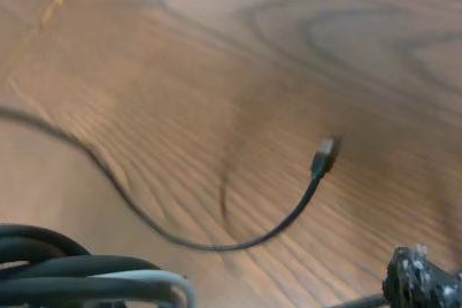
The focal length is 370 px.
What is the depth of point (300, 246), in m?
0.30
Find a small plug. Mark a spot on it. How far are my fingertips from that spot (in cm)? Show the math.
Where the fingertips would meet: at (238, 291), depth ≈ 9.5 cm
Small plug: at (325, 155), depth ≈ 32.5 cm
Ahead = object depth - fingertip depth = 32.5 - 9.5 = 23.0 cm
Right of the fingertips ≈ 7.6 cm
Down from the fingertips ≈ -3.4 cm
Distance = √(ahead² + right² + down²) = √(23.0² + 7.6² + (-3.4)²) = 24.5 cm
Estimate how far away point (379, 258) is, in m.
0.27
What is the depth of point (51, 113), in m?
0.59
